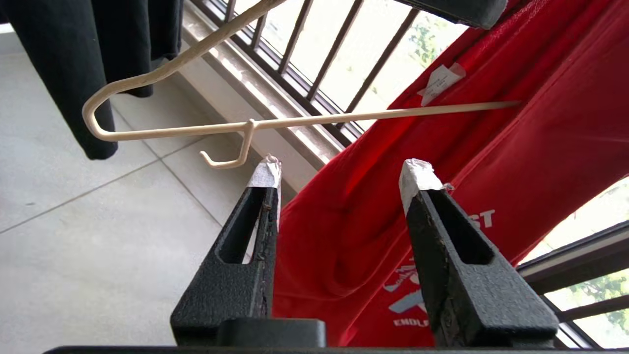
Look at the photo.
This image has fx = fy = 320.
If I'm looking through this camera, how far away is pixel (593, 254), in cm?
67.2

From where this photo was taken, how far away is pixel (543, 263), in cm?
76.0

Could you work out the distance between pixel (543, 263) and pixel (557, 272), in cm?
3.3

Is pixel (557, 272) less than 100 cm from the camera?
Yes.

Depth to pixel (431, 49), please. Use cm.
66.3

